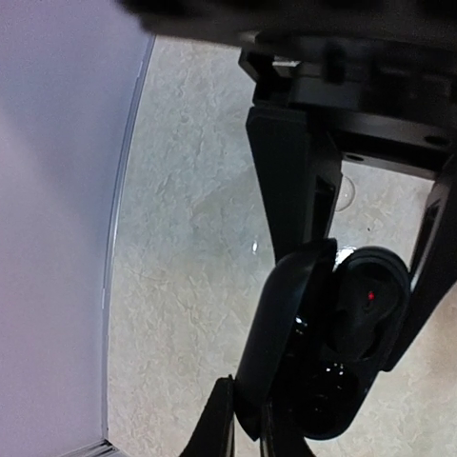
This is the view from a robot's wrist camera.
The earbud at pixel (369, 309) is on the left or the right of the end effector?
Right
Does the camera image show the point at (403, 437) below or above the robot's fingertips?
Below
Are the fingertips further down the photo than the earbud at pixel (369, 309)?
Yes
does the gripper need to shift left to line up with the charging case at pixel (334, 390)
No
